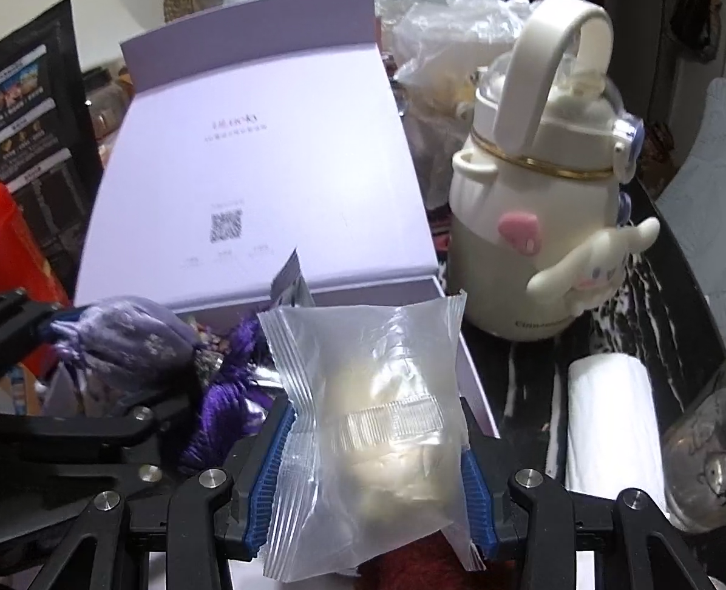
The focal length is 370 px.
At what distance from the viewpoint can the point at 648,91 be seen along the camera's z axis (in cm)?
180.7

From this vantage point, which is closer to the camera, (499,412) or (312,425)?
(312,425)

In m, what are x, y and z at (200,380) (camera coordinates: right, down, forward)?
(-0.069, 0.036, 0.146)

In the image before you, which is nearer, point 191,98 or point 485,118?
point 485,118

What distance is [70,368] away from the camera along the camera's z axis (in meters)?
0.131

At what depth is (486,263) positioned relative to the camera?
0.589 ft

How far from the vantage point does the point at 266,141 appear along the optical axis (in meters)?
0.222

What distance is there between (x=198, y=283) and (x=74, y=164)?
0.193m

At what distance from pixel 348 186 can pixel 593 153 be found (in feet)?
0.430

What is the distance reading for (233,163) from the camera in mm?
217

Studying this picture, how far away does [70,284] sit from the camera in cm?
27.0

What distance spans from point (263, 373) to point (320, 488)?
0.046 m

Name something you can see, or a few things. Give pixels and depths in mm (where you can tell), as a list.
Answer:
- open lilac box [257,183]: 210 mm
- cream bottle [542,220]: 150 mm
- lilac pouch [130,345]: 130 mm
- clear snack packet [372,413]

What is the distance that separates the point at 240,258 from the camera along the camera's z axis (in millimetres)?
193

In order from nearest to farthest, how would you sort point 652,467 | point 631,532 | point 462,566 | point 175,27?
point 631,532 < point 462,566 < point 652,467 < point 175,27

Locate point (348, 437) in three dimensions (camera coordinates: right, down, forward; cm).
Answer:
(-0.4, 4.1, 10.1)

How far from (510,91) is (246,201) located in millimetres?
152

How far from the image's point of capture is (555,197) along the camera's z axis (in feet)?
0.477
